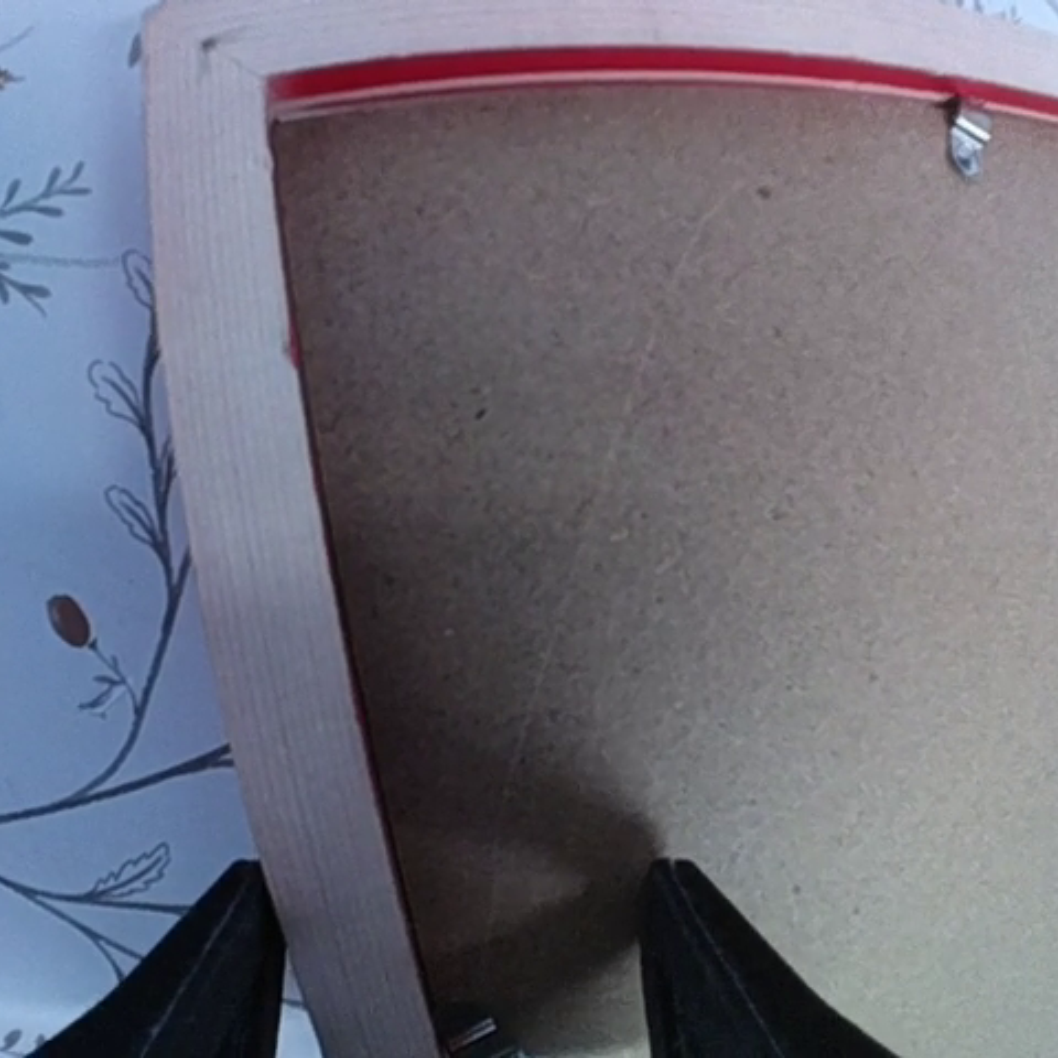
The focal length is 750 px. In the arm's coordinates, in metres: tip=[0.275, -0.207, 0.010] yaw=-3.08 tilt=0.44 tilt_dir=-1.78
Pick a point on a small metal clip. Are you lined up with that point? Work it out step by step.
Small metal clip: pixel (968, 122)
Where the gripper would land: (459, 883)
Gap right in the picture ≈ 0.093 m
Gap up in the picture ≈ 0.124 m
Picture right, in the arm's axes = (cos(yaw), sin(yaw)) = (cos(-3.08), sin(-3.08)) = (-0.998, -0.062)
Picture up, in the arm's axes = (-sin(yaw), cos(yaw)) = (0.062, -0.998)
Move = gap right · picture right + gap up · picture up = 0.093 · (-0.998, -0.062) + 0.124 · (0.062, -0.998) = (-0.085, -0.130) m
New position = tip + move = (0.275, -0.207) + (-0.085, -0.130) = (0.190, -0.337) m
Length of the move = √((-0.085)² + (-0.130)²) = 0.155 m
Lined up (within 0.02 m)? 0.155 ≥ 0.02, so no
